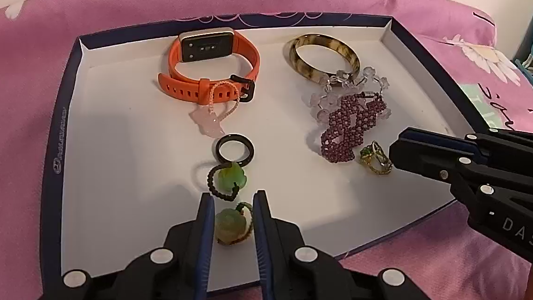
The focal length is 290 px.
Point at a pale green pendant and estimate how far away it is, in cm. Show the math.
Location: (232, 226)
Opposite edges: (232, 208), (232, 244)
Size in the image = 244 - 208 = 36 px
Real size ≈ 1.7 cm
Depth = focal length · real size / size in the image = 290 · 1.7 / 36 = 13.7 cm
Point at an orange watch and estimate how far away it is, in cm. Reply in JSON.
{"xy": [208, 60], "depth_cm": 21.9}
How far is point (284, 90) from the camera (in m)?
0.20
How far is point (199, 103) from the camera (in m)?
0.19
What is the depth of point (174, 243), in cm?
8.9
